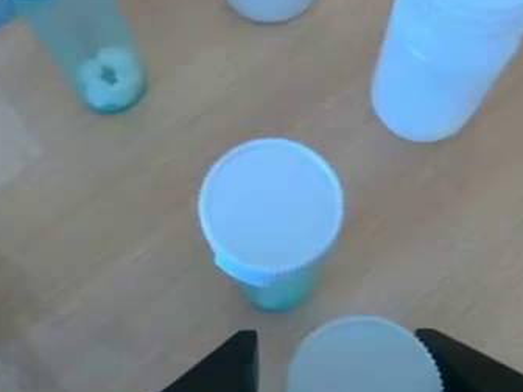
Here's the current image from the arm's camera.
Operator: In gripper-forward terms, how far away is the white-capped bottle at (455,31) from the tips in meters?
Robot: 0.030
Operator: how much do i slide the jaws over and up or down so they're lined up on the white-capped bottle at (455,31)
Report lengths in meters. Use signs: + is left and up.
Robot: [-0.028, +0.066]
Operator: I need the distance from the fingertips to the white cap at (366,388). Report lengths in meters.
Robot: 0.027
